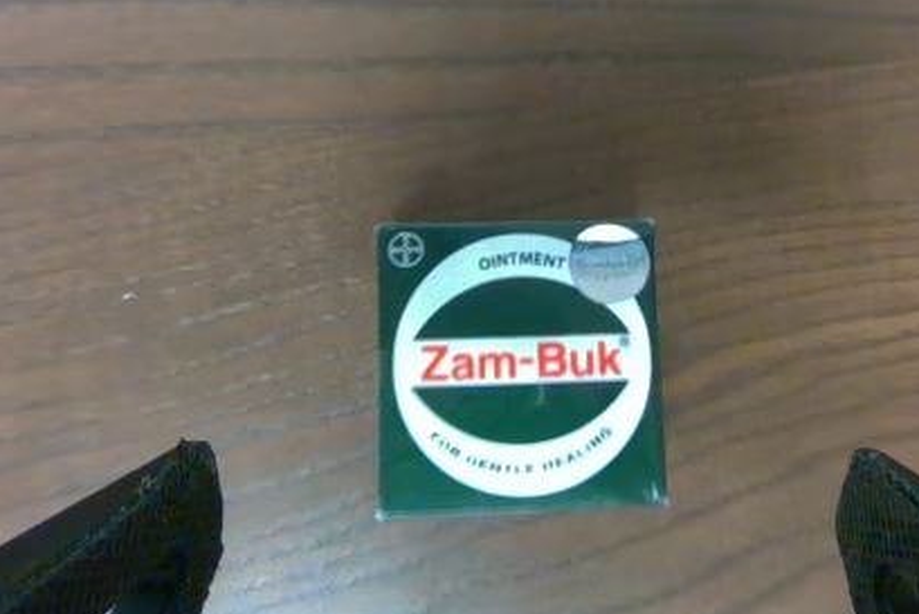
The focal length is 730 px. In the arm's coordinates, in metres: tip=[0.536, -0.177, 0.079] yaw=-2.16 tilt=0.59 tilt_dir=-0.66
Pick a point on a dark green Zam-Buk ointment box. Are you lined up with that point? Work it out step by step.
Dark green Zam-Buk ointment box: at (522, 423)
Spot straight below the gripper: (515, 451)
Error right in the picture ≈ 0.002 m
Error up in the picture ≈ 0.006 m
Picture right, in the arm's axes = (cos(yaw), sin(yaw)) = (cos(-2.16), sin(-2.16)) = (-0.556, -0.831)
Picture up, in the arm's axes = (-sin(yaw), cos(yaw)) = (0.831, -0.556)
Move = error right * picture right + error up * picture up = 0.002 * (-0.556, -0.831) + 0.006 * (0.831, -0.556) = (0.004, -0.005) m
Target = tip + move = (0.536, -0.177) + (0.004, -0.005) = (0.540, -0.182) m
Length of the move = sqrt(0.004^2 + (-0.005)^2) = 0.006 m
Lined up (within 0.02 m)? 0.006 < 0.02, so yes
